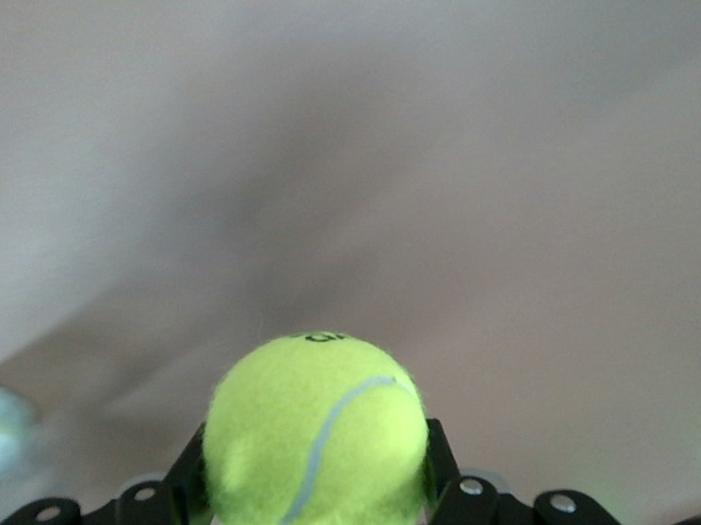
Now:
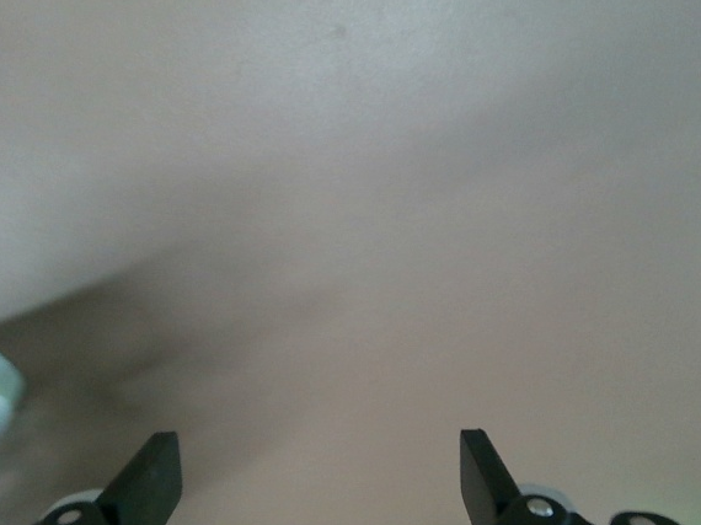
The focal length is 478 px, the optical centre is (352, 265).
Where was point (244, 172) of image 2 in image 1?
[136, 211]
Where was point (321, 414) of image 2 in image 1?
hidden
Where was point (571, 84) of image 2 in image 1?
[515, 11]
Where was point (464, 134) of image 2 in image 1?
[373, 116]
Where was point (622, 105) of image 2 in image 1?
[606, 19]
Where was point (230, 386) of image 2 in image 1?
[199, 400]
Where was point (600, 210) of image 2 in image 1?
[592, 169]
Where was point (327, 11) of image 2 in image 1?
[157, 12]
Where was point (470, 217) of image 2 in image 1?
[406, 209]
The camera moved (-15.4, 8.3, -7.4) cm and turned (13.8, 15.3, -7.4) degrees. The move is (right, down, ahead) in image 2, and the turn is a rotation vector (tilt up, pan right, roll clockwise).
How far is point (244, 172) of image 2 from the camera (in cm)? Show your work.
Match in image 1: (136, 211)
Lens distortion: small
Corrected for the turn = (136, 211) rotated by (-13.8, -15.3, 7.4) degrees = (-39, 286)
Parallax in x = -39 - 244 = -283 px
Pixels from centre = -39 - 352 = -391 px
Depth = (focal length * move right - pixels from centre * move ahead) / parallax = (478 * (-15.4) - (-391) * (-7.4)) / (-283) = (-7361.2 - 2893.4) / (-283) = -10254.6 / (-283) = 36.2 cm
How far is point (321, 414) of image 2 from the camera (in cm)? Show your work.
Match in image 1: hidden, so can't triangulate
Depth ≈ 43.3 cm
